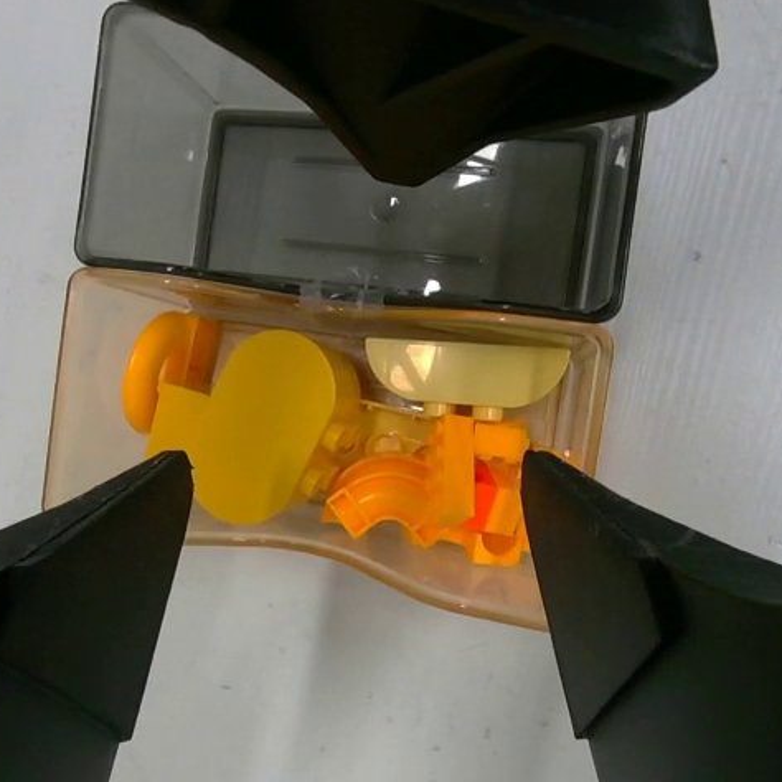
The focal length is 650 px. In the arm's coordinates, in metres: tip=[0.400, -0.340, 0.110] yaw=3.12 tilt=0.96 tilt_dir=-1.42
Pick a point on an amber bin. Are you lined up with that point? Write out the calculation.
Amber bin: at (113, 304)
Where the gripper would land if lowered straight down: (406, 454)
Error right in the image: about -0.089 m
Error up in the image: about 0.049 m
Image right, in the arm's axes = (cos(yaw), sin(yaw)) = (cos(3.12), sin(3.12)) = (-1.000, 0.022)
Image up, in the arm's axes = (-sin(yaw), cos(yaw)) = (-0.022, -1.000)
Move = error right * image right + error up * image up = -0.089 * (-1.000, 0.022) + 0.049 * (-0.022, -1.000) = (0.088, -0.051) m
Target = tip + move = (0.400, -0.340) + (0.088, -0.051) = (0.488, -0.391) m
Length of the move = sqrt(0.088^2 + (-0.051)^2) = 0.102 m
Lined up (within 0.02 m)? 0.102 >= 0.02, so no
